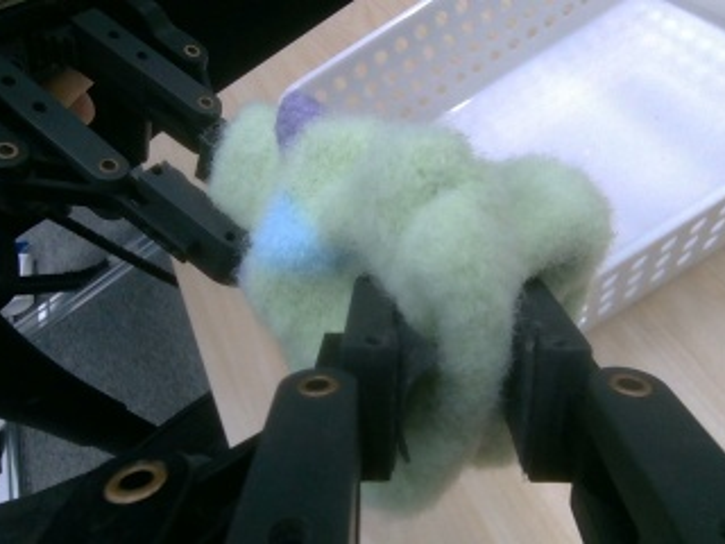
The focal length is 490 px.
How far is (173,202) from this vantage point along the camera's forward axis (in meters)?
0.14

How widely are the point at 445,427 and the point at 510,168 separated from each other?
4.9cm

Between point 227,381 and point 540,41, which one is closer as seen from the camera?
point 227,381

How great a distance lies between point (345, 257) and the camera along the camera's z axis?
0.10m

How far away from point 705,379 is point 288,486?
0.24 meters

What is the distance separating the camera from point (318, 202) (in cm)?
9.5

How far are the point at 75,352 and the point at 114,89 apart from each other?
1.26 m

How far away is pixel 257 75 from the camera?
46.8cm

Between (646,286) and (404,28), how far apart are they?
0.21 metres

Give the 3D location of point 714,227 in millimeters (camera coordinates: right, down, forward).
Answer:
(160, -20, 211)

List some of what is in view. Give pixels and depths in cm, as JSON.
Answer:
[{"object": "basket", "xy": [624, 94], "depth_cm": 30.9}, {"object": "toy", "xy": [406, 239], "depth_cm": 8.1}]

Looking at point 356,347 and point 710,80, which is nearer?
point 356,347

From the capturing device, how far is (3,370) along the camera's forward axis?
1.393 ft

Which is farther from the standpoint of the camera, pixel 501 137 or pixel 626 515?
pixel 501 137

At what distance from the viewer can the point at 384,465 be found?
74 mm

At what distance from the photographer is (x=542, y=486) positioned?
0.23 meters

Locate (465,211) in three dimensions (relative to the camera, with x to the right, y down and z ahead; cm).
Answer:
(1.6, -0.9, 7.7)

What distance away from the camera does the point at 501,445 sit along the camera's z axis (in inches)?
3.37
